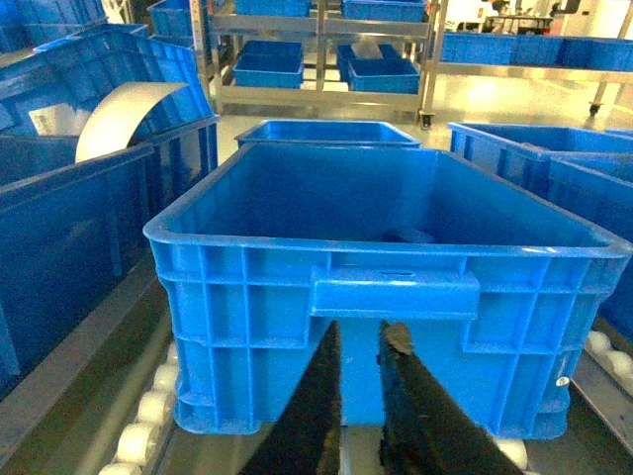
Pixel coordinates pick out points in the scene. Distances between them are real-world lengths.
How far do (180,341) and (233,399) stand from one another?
0.194 feet

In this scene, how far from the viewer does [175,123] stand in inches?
29.26

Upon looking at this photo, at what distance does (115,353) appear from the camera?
1.282ft

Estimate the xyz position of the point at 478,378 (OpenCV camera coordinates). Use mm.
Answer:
(112, 97, 293)

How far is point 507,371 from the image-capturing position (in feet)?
0.94

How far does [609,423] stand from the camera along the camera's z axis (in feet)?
1.01

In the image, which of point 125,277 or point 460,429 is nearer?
point 460,429

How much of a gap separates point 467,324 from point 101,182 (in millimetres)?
430

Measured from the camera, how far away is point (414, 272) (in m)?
0.25

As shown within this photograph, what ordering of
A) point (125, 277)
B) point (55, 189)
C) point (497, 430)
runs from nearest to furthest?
point (497, 430) < point (55, 189) < point (125, 277)

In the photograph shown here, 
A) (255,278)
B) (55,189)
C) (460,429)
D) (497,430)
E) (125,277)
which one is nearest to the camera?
(460,429)

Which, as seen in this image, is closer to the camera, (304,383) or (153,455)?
(304,383)

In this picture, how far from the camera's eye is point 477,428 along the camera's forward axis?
2.78 inches

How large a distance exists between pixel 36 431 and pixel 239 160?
34.0 centimetres

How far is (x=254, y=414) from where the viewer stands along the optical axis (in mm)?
300

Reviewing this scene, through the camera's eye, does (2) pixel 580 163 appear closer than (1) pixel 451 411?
No

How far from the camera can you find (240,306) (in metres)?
0.26

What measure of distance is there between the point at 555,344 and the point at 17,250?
1.411 ft

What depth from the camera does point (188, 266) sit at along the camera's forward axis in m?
0.25

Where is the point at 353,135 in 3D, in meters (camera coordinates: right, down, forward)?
(0.074, -0.293, 1.044)

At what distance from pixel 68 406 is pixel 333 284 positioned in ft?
0.83

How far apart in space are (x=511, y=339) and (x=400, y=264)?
10.4cm

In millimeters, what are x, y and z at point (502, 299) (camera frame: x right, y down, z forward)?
(118, 35, 264)
